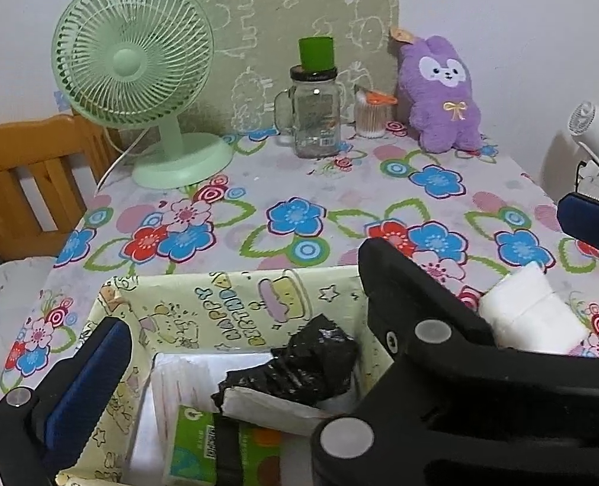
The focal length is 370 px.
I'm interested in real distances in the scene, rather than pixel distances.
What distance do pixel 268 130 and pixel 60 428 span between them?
0.655m

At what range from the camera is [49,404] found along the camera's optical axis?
6.7 cm

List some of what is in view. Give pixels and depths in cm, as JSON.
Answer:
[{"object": "green desk fan", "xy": [147, 83], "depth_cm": 38.5}, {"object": "green lid", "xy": [316, 53], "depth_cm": 47.0}, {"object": "purple plush rabbit", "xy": [440, 95], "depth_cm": 53.5}, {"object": "white folded pack", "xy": [532, 320], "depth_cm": 24.8}, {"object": "crumpled black bag", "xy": [301, 367], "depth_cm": 24.5}, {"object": "pale yellow cartoon-print fabric box", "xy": [224, 308], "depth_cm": 25.2}]

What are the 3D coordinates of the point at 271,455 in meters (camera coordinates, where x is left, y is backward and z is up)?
(0.016, -0.208, -0.138)

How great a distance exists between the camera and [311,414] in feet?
0.716

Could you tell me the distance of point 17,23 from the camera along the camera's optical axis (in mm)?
448

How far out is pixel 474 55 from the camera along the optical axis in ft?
1.976

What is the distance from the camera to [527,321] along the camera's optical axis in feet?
0.815

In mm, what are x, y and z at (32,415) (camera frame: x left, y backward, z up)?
(62, -62, -43)

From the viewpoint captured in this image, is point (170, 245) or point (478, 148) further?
point (478, 148)

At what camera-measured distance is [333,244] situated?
1.337ft

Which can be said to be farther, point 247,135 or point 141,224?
point 247,135

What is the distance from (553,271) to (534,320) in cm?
14.5

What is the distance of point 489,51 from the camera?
0.597m

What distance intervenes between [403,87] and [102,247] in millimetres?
542

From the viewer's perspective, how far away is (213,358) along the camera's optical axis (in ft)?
0.925

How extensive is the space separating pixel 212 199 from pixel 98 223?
0.173 metres

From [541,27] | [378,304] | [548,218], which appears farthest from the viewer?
[541,27]
